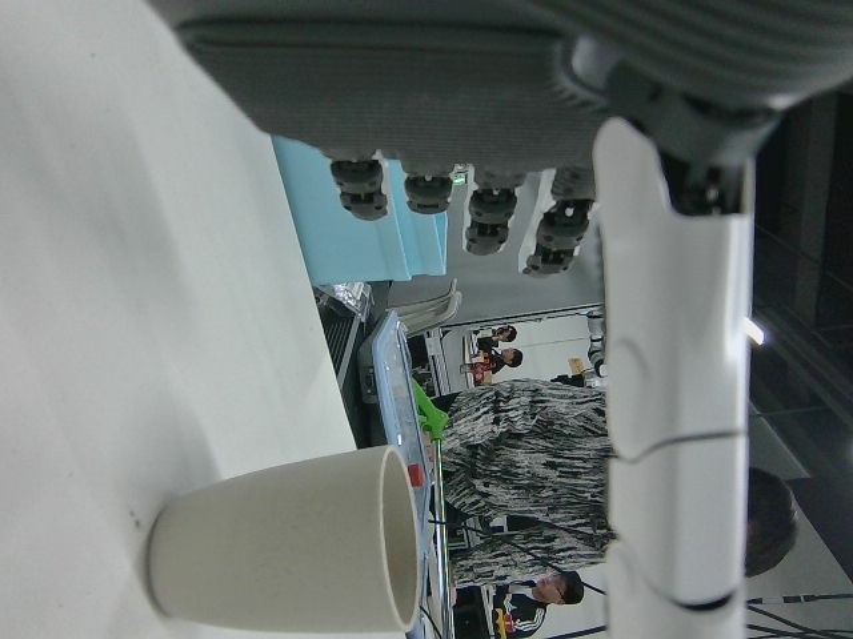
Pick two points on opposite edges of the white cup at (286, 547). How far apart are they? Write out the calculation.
Physical size ~ 12.0 cm
Opposite edges: (148, 559), (416, 536)
Apparent size = sqrt((416 - 148)**2 + (559 - 536)**2) = 269 px
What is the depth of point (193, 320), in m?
0.331
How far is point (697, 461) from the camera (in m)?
0.084
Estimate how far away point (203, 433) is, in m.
0.325
